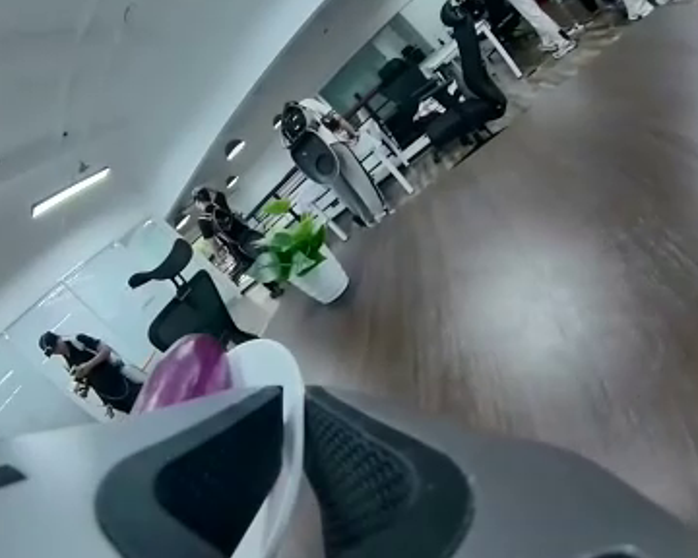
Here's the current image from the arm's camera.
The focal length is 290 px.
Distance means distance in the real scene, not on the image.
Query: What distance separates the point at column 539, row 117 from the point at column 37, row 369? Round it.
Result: approx 5.0 m
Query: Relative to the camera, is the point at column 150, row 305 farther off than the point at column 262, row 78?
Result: yes
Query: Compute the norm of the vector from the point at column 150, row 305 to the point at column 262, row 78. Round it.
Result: My estimate is 3.8 m.
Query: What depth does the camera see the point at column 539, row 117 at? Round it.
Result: Close to 0.5 m.
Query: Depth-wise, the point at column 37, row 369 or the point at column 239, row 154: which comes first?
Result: Pretty sure it's the point at column 37, row 369.
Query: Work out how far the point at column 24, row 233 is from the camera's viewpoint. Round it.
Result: I'd say 2.7 m.
